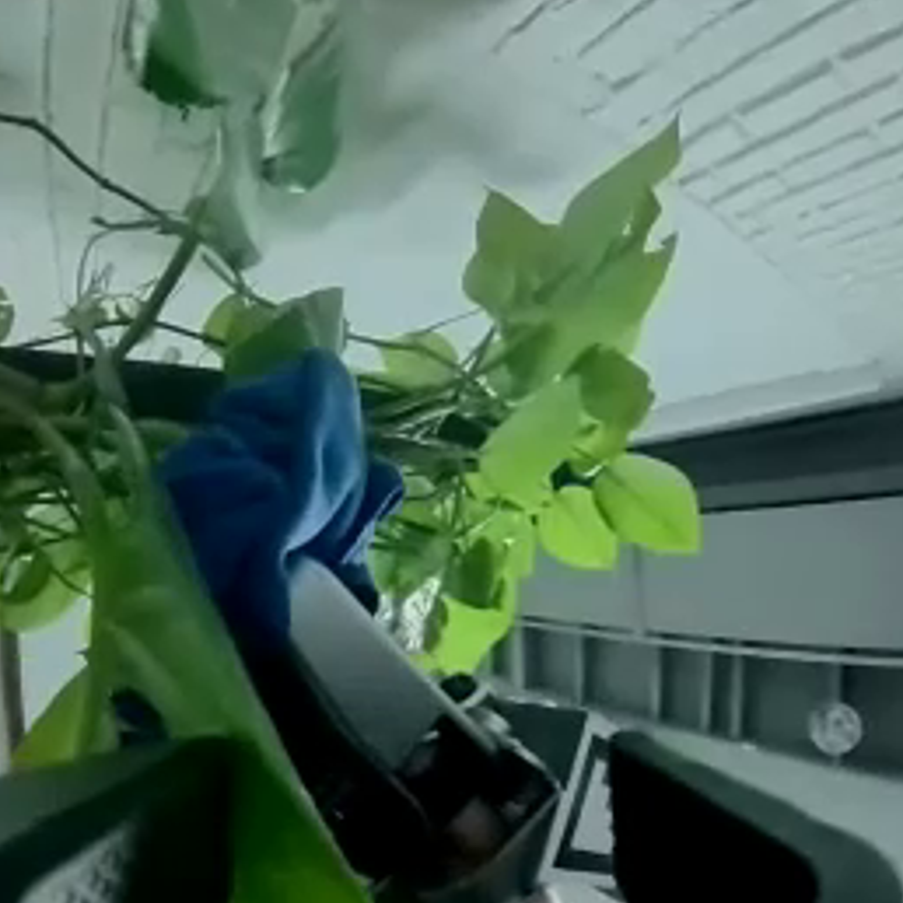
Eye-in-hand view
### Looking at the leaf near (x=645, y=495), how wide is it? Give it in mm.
About 125 millimeters

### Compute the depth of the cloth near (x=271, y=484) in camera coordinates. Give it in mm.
About 152 millimeters

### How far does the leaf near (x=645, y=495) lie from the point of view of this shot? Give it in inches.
About 25.6 inches

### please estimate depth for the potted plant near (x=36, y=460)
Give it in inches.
About 14.0 inches

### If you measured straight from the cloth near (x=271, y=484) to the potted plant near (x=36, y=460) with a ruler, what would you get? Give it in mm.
About 329 millimeters

